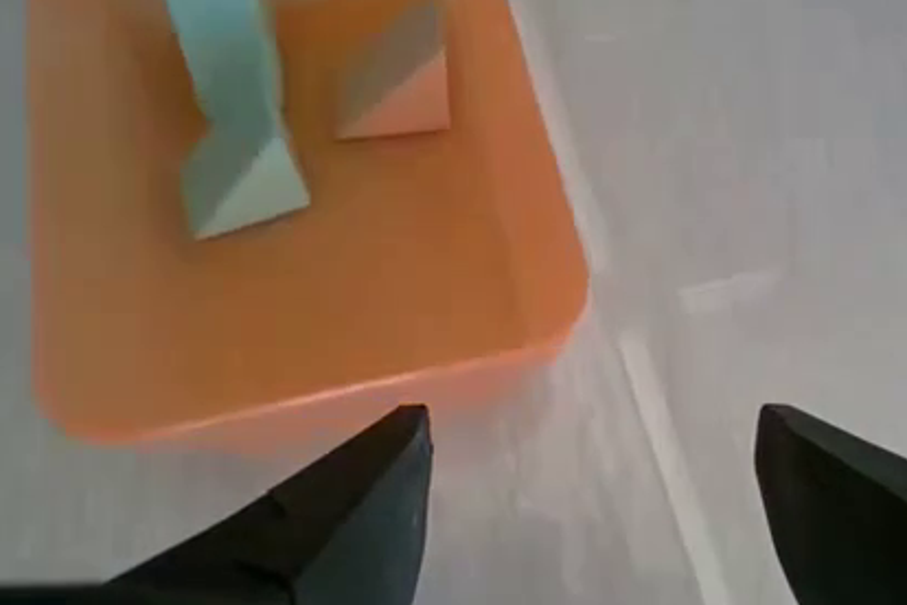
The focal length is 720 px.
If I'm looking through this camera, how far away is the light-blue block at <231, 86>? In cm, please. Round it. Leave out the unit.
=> 25
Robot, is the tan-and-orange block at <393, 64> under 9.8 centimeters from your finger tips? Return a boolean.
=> false
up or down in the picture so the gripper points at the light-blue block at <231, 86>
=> up
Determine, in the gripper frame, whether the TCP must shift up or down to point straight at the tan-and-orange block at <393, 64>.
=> up
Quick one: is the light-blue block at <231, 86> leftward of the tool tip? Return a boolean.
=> true
